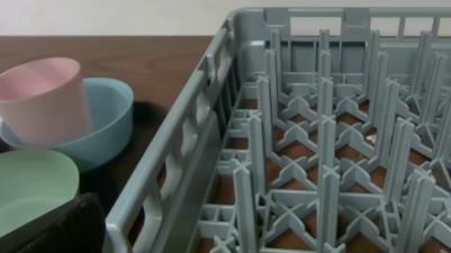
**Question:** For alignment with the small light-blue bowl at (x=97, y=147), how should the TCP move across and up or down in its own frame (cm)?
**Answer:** left: 16.7 cm, down: 11.7 cm

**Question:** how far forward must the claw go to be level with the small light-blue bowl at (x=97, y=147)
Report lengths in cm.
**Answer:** roughly 21.1 cm

